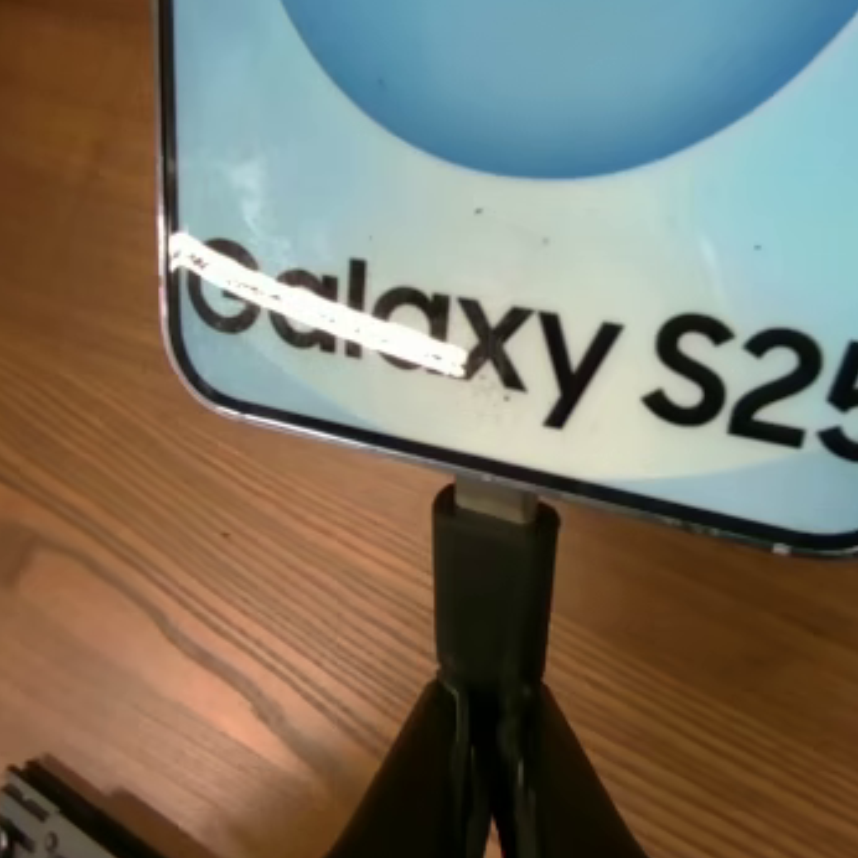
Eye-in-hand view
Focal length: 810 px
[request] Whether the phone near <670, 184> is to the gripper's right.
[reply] Yep
